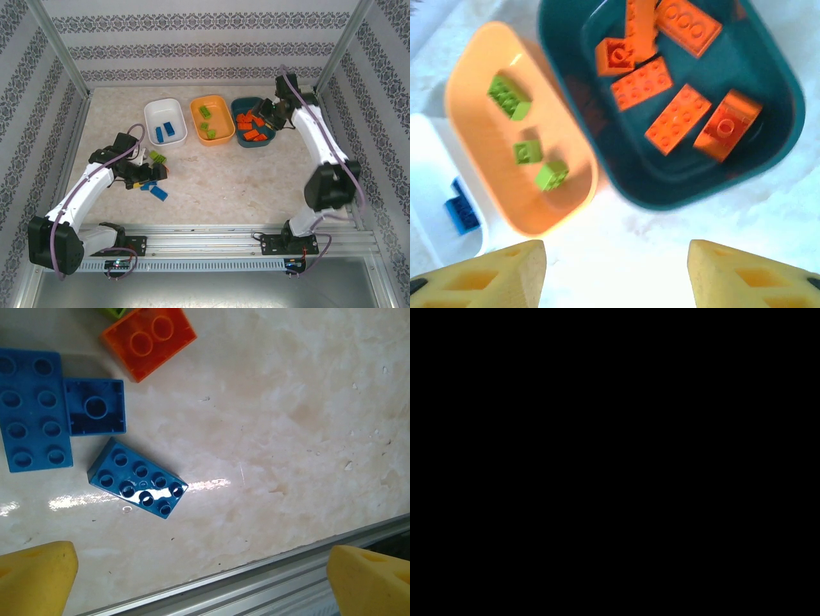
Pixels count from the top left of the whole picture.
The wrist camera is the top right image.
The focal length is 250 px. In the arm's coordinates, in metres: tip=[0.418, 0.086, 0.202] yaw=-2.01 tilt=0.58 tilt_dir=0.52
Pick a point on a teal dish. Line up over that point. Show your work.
Teal dish: at (769, 71)
Going straight down, the gripper lands at: (701, 170)
Offset right in the picture ~ 0.052 m
Offset up in the picture ~ 0.087 m
Picture right, in the arm's axes = (cos(yaw), sin(yaw)) = (cos(-2.01), sin(-2.01)) = (-0.425, -0.905)
Picture up, in the arm's axes = (-sin(yaw), cos(yaw)) = (0.905, -0.425)
Move = offset right * picture right + offset up * picture up = 0.052 * (-0.425, -0.905) + 0.087 * (0.905, -0.425) = (0.057, -0.084) m
New position = tip + move = (0.418, 0.086) + (0.057, -0.084) = (0.475, 0.002) m
Length of the move = sqrt(0.057**2 + (-0.084)**2) = 0.102 m
Lined up to begin with (within 0.02 m)? 0.102 >= 0.02, so no
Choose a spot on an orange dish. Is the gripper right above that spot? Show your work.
Orange dish: at (480, 147)
Going straight down, the gripper lands at: (701, 170)
Offset right in the picture ~ -0.285 m
Offset up in the picture ~ 0.014 m
Picture right, in the arm's axes = (cos(yaw), sin(yaw)) = (cos(-2.01), sin(-2.01)) = (-0.425, -0.905)
Picture up, in the arm's axes = (-sin(yaw), cos(yaw)) = (0.905, -0.425)
Move = offset right * picture right + offset up * picture up = -0.285 * (-0.425, -0.905) + 0.014 * (0.905, -0.425) = (0.134, 0.252) m
New position = tip + move = (0.418, 0.086) + (0.134, 0.252) = (0.552, 0.338) m
Length of the move = sqrt(0.134**2 + 0.252**2) = 0.285 m
Lined up (within 0.02 m)? 0.285 >= 0.02, so no
